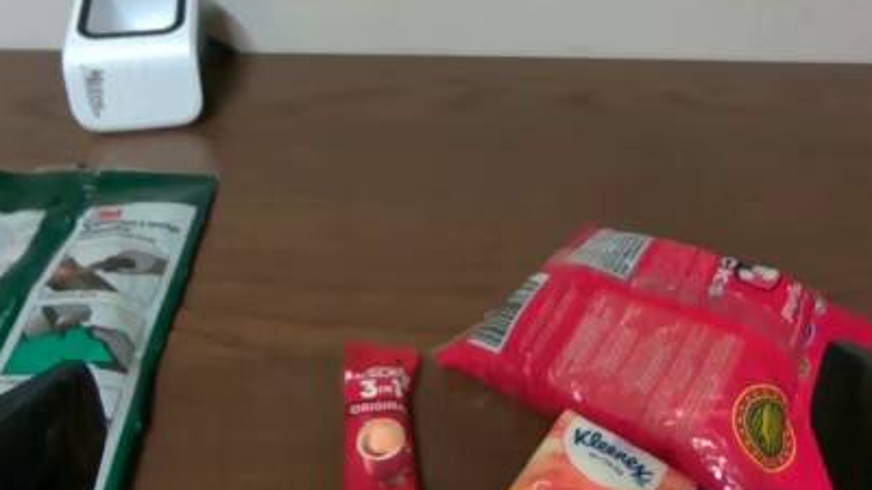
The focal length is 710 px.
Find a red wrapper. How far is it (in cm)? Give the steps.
Pixel: (378, 475)
Endpoints: (345, 447), (413, 447)
Size in pixels = 413 - 345 = 68 px
Physical size ≈ 2.6 cm
Depth = focal length * physical size / size in pixels = 710 * 2.6 / 68 = 27.1 cm
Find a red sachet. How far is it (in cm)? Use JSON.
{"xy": [659, 336], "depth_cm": 27.5}
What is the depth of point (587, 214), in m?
0.416
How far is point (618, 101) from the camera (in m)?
0.541
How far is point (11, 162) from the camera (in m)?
0.464
